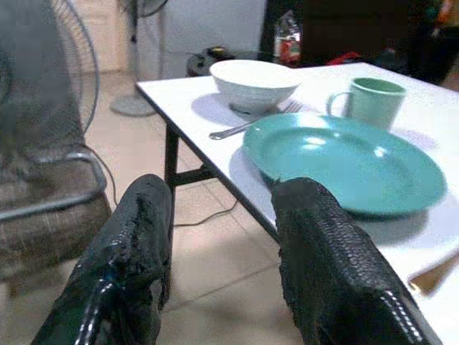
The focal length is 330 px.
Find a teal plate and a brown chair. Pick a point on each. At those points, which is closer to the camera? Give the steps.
Teal plate: pixel (345, 165), depth: about 43.6 cm
Brown chair: pixel (11, 234), depth: about 65.5 cm
Depths: 43.6 < 65.5
Closer: teal plate
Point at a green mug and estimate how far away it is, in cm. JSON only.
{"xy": [370, 102], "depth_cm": 48.7}
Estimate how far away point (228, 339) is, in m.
0.877
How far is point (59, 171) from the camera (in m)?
0.812
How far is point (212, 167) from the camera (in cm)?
44.1
